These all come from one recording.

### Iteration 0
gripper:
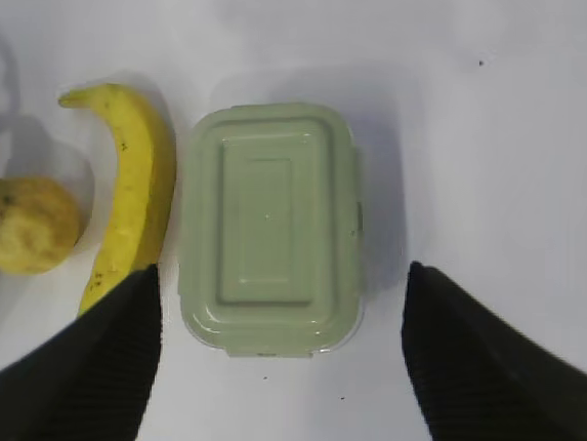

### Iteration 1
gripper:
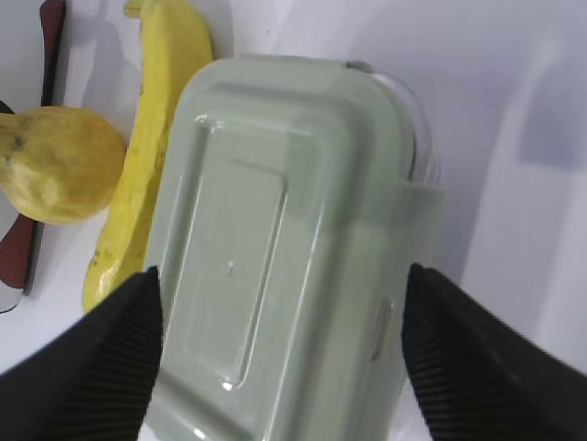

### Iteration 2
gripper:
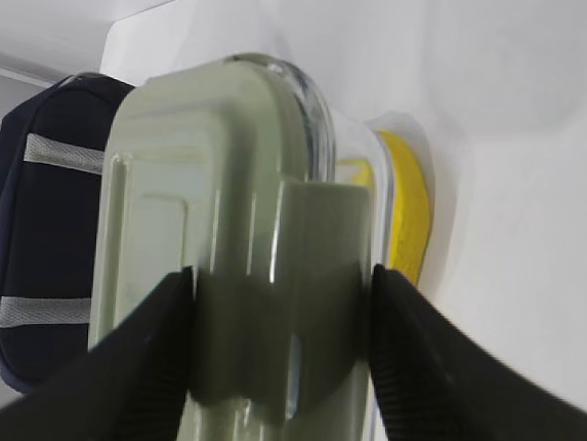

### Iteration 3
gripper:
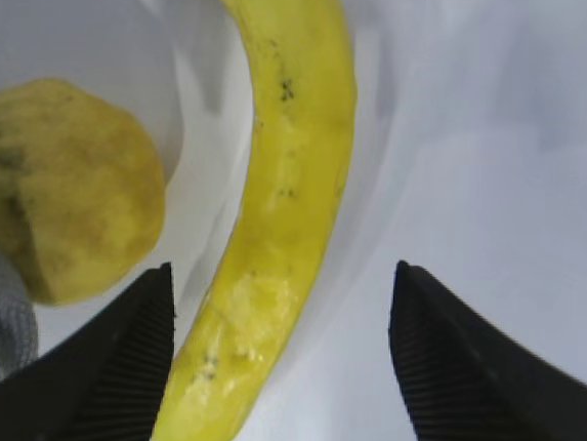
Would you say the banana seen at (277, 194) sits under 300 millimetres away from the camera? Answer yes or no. Yes.
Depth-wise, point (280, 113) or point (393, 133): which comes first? point (280, 113)
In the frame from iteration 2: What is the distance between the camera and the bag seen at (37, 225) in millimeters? 370
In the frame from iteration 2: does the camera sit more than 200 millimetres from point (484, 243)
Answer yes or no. Yes.
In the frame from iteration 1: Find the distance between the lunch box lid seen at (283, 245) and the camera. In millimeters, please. 159
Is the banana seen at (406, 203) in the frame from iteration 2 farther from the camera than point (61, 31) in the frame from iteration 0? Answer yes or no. No.
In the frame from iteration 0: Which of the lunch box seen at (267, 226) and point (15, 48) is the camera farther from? point (15, 48)
